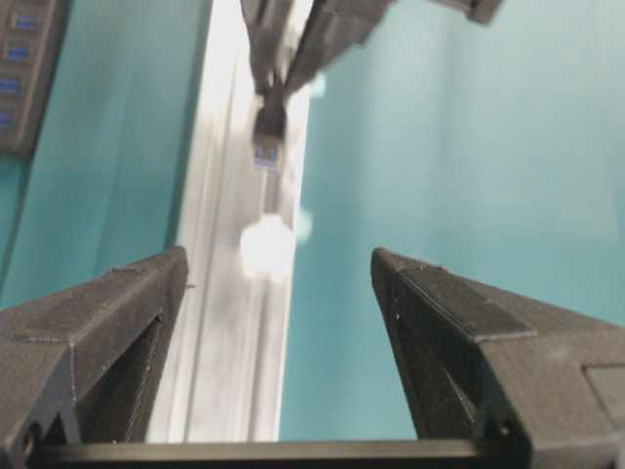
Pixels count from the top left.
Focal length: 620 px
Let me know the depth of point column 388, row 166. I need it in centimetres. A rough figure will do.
36 cm
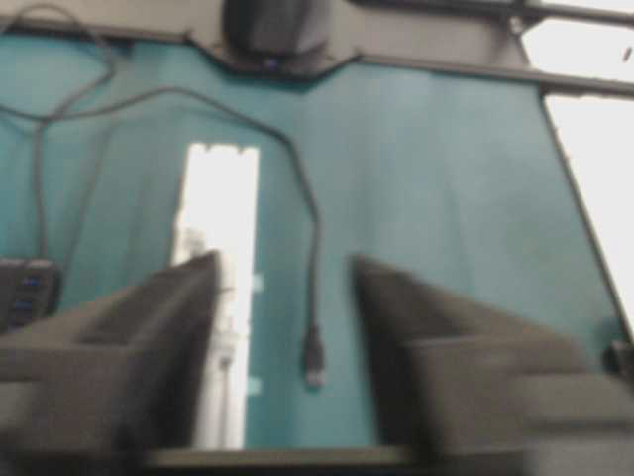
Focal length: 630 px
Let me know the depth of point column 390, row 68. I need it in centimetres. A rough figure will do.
74 cm
